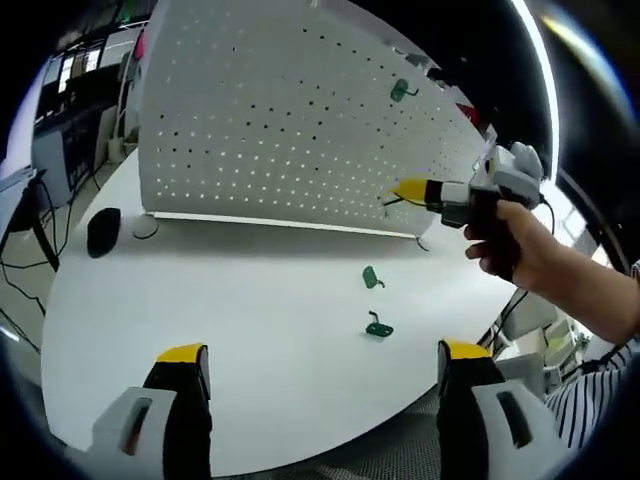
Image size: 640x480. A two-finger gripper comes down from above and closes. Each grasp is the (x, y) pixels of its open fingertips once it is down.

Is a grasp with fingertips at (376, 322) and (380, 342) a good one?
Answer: Yes

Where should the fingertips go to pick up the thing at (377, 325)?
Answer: [[357, 327], [394, 336]]

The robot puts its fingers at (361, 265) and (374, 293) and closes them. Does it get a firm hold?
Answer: Yes

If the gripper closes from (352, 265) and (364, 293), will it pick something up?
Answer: No

